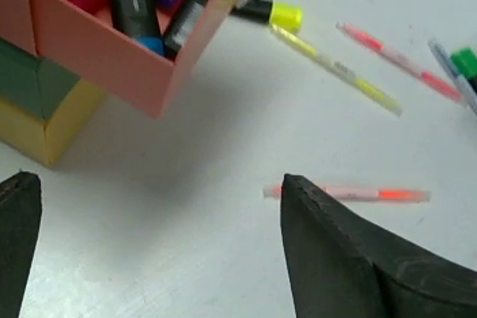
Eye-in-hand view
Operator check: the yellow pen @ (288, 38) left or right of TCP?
Easy: right.
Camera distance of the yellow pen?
The camera is 54.8 cm from the yellow pen.
